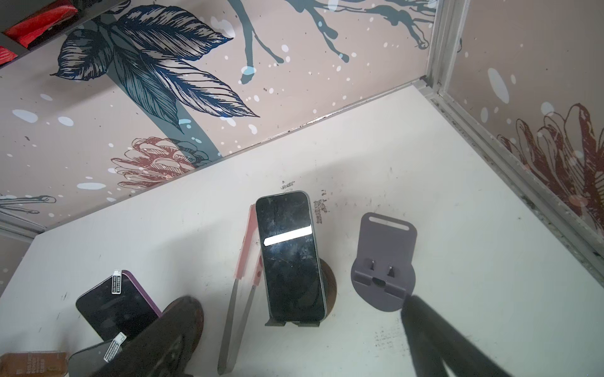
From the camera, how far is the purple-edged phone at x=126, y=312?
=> Depth: 0.278 m.
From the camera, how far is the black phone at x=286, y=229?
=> Depth: 0.258 m.
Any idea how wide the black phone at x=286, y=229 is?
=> Roughly 0.069 m.
